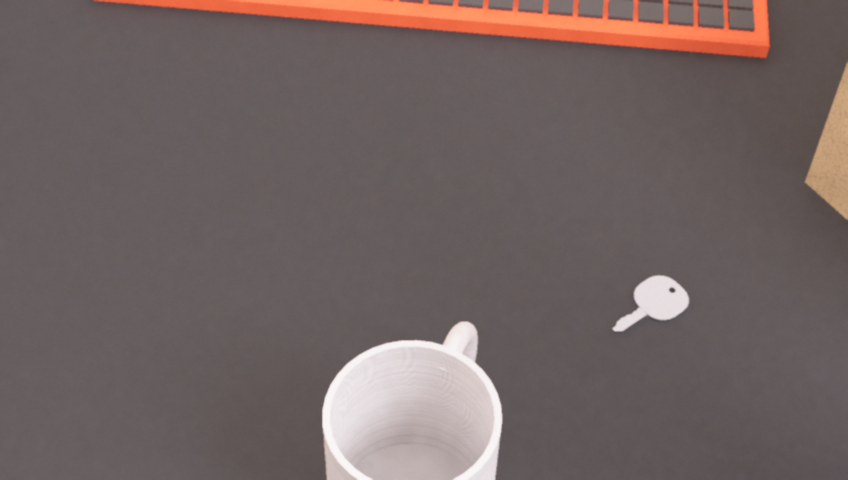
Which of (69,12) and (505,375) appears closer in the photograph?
(505,375)

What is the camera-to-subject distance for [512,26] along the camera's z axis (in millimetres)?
896

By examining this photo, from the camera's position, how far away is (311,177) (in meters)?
0.83

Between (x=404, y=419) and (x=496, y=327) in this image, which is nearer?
(x=404, y=419)

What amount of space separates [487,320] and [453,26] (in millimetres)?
223

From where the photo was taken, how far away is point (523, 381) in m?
0.74

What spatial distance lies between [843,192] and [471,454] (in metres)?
0.28

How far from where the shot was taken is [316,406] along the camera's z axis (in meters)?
0.73

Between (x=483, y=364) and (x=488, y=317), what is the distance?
1.20 inches

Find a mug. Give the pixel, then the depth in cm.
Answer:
[413,413], 69.3 cm

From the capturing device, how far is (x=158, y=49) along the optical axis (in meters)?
0.89

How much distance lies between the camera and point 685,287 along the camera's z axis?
78.5cm

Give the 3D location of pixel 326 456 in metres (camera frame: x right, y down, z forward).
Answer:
(-0.044, 0.097, 0.634)

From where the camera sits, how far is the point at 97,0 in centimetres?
91.6

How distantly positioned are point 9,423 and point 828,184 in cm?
47.1

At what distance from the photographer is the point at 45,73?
0.88 m

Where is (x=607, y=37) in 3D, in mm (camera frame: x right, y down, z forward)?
(116, -128, 895)

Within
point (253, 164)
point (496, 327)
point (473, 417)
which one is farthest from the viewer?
point (253, 164)
